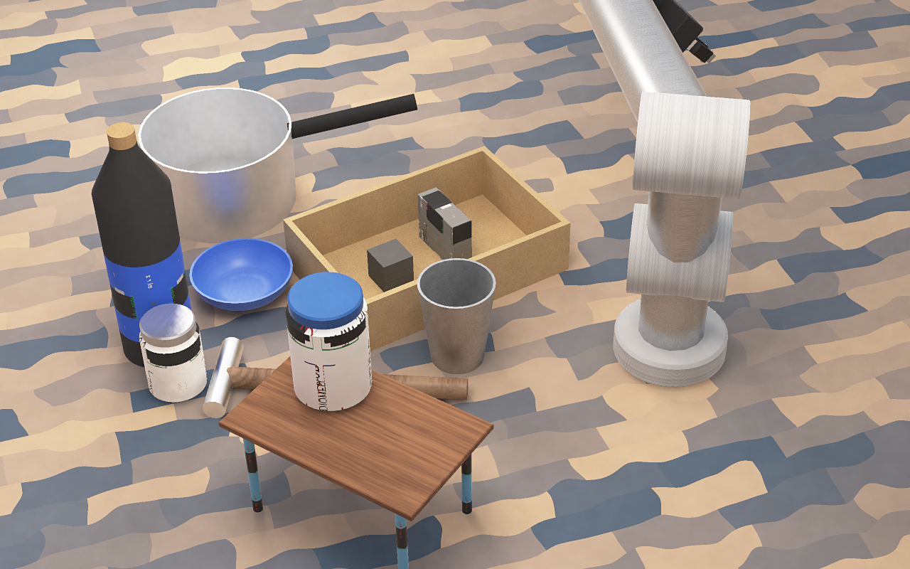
Query: what depth is the box near (x=443, y=226) at
Use feet.
Result: 6.3 feet
Query: what depth is the jar near (x=328, y=341) at
Use feet.
Result: 4.9 feet
Query: what depth is the bowl near (x=241, y=274) at
Use feet.
Result: 6.4 feet
Query: what depth is the pot near (x=232, y=143) at
Use feet.
Result: 7.0 feet
Query: what depth is point (x=862, y=172) at
Use feet.
Result: 6.9 feet
Query: what depth is point (x=834, y=131) at
Use feet.
Result: 7.2 feet
Query: Report the depth value at point (x=657, y=187). Use feet.
Result: 5.2 feet
